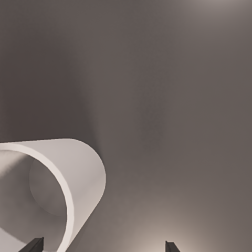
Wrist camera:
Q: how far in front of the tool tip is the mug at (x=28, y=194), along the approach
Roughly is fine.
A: Looks like 6 centimetres.
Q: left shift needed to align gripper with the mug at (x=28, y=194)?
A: Yes.
